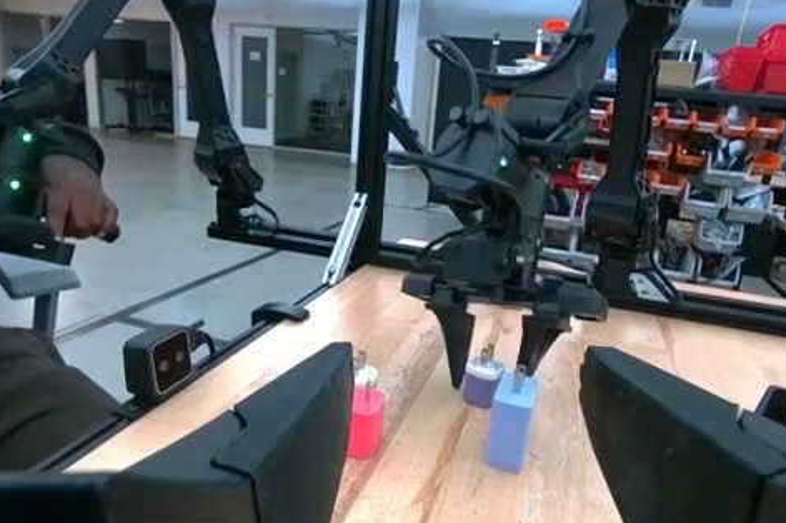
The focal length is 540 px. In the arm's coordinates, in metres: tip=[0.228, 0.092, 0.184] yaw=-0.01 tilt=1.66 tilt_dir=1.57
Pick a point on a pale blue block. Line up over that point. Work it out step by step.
Pale blue block: at (515, 403)
Where the gripper would land: below the image
Error right in the image ~ 0.072 m
Error up in the image ~ 0.236 m
Image right, in the arm's axes = (cos(yaw), sin(yaw)) = (cos(-0.01), sin(-0.01)) = (1.000, -0.010)
Image up, in the arm's axes = (-sin(yaw), cos(yaw)) = (0.010, 1.000)
Move = error right * image right + error up * image up = 0.072 * (1.000, -0.010) + 0.236 * (0.010, 1.000) = (0.074, 0.235) m
Target = tip + move = (0.228, 0.092) + (0.074, 0.235) = (0.302, 0.327) m
Distance to move = sqrt(0.074**2 + 0.235**2) = 0.246 m
Lined up to begin with (within 0.02 m)? 0.246 >= 0.02, so no
